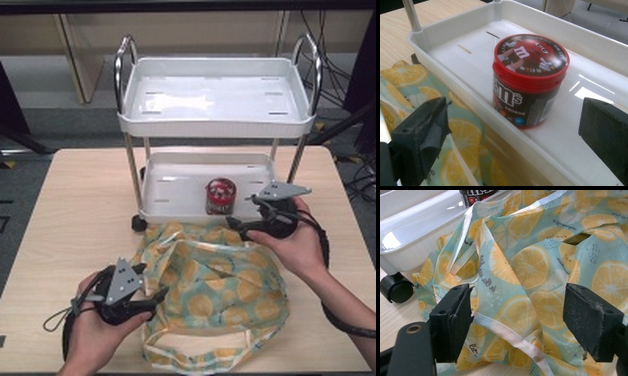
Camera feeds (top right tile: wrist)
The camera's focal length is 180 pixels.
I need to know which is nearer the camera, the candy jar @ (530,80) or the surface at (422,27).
The candy jar @ (530,80)

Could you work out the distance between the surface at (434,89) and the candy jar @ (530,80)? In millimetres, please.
Roughly 105 millimetres

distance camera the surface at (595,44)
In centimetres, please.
Roughly 26.1 centimetres

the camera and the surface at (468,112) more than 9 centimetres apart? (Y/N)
Y

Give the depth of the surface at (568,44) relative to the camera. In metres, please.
Roughly 0.288 metres

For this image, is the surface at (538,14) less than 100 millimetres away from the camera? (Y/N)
N

